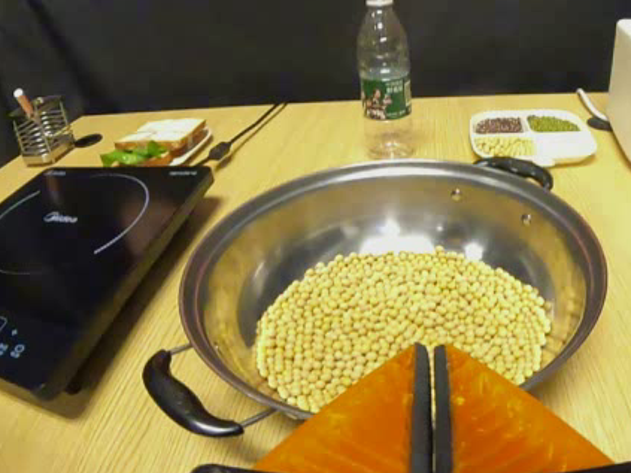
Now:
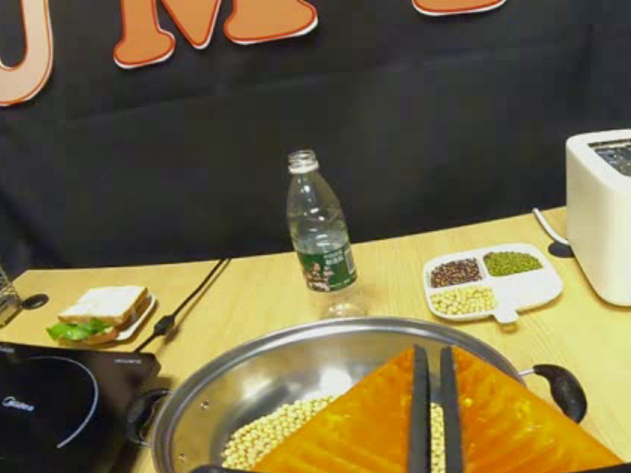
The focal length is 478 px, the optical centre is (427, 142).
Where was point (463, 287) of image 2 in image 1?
[506, 135]
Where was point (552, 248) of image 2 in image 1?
[591, 121]
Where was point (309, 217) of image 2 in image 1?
[377, 45]
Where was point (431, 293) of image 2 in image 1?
[476, 137]
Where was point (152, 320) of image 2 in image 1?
[209, 146]
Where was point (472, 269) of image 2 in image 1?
[515, 125]
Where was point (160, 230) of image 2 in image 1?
[222, 80]
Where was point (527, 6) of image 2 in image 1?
out of view
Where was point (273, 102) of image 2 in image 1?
out of view
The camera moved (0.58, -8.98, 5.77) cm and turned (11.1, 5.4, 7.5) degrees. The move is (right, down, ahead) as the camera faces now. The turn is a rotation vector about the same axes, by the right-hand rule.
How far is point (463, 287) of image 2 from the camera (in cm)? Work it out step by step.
Same point in image 1: (506, 135)
Lens distortion: too large to triangulate
Depth by eye: about 51.0 cm
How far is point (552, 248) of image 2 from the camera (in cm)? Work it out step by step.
Same point in image 1: (591, 121)
Lens distortion: too large to triangulate
Depth by eye: about 58.3 cm
